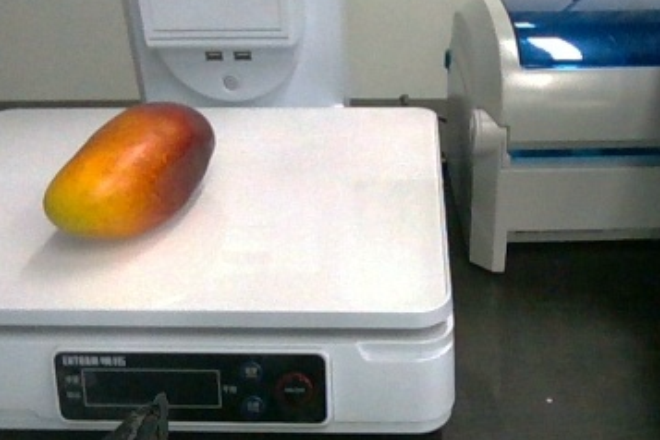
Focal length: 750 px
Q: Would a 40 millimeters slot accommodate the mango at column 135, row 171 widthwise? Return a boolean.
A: false
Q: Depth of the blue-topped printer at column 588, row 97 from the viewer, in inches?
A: 19
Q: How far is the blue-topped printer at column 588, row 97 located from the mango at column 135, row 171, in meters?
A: 0.28
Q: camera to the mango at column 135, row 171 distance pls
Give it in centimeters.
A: 38
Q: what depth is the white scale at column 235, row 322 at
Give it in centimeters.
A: 35
